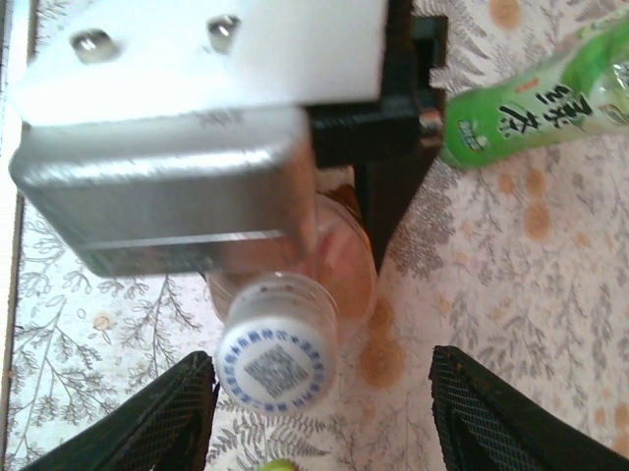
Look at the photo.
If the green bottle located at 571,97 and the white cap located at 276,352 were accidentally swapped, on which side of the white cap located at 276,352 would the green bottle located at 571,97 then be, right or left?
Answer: Left
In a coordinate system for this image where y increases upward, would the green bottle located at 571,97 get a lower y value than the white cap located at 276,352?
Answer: No
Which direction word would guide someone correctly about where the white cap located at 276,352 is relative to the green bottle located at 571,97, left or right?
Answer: Left
